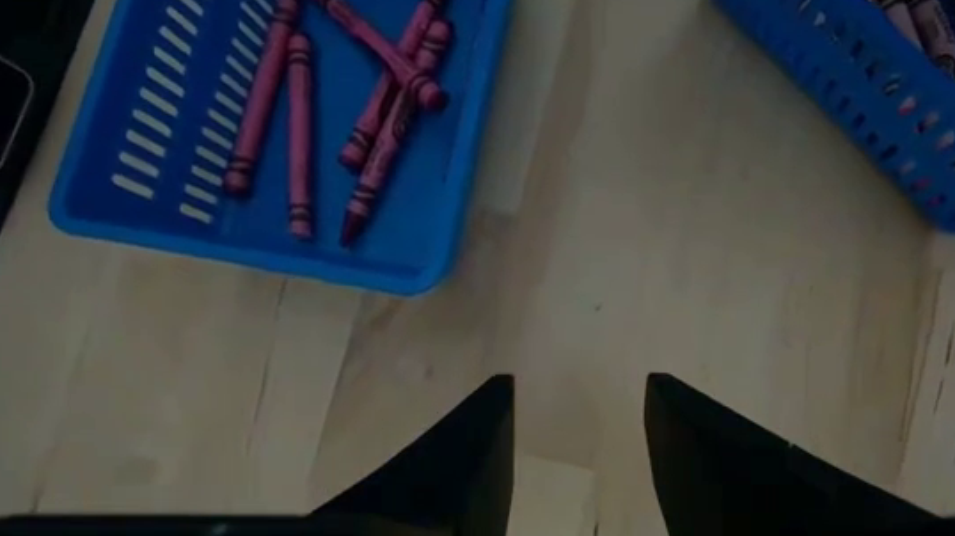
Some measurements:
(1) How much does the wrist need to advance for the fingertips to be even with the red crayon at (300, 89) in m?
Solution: 0.129 metres in the pointing direction.
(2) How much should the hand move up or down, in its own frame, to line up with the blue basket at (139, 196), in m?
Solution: Go 0.022 metres up.
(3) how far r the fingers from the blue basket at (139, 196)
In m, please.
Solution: 0.158 metres from the fingertips.
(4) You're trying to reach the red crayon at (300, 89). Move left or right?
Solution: For the red crayon at (300, 89), it's left.
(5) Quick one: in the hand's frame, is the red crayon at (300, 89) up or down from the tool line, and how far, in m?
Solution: Move the gripper 0.052 metres up.
